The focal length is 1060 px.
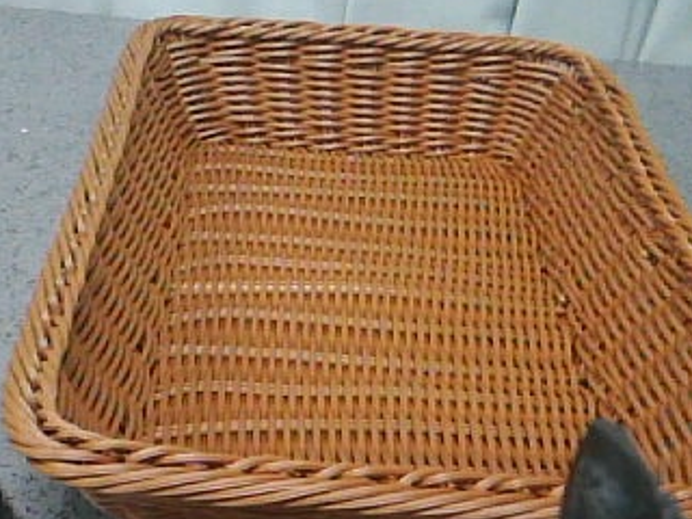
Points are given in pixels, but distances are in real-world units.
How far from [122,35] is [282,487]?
0.50 meters

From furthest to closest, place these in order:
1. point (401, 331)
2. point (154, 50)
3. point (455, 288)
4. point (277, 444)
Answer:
point (154, 50) > point (455, 288) > point (401, 331) > point (277, 444)

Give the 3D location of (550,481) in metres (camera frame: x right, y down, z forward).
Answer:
(0.057, 0.062, 0.295)

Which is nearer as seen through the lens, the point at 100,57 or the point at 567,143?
the point at 567,143

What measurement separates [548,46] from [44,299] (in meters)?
0.33

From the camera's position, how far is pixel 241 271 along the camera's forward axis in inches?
18.46

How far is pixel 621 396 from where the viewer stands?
1.323 feet

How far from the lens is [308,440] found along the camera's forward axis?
38.1 centimetres

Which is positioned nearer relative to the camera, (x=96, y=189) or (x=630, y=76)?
(x=96, y=189)

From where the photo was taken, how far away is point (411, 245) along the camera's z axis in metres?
0.50

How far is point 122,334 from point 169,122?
0.17 metres

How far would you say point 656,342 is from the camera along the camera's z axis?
0.40m

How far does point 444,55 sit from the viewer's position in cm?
56.6

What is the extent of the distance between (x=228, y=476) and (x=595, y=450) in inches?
7.27

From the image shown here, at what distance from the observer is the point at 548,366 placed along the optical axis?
1.421ft

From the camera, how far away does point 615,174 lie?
1.574 ft

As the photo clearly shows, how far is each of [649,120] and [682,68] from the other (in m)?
0.11

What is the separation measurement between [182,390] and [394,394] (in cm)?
8.1

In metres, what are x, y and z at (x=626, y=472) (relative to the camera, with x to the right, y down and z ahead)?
(0.027, 0.020, 0.102)

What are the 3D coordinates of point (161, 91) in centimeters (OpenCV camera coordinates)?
(-9.2, -8.3, 52.6)

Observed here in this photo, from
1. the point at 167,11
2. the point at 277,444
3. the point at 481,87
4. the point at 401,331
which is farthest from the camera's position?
the point at 167,11

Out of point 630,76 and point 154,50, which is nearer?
point 154,50

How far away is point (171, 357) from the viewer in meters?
0.41
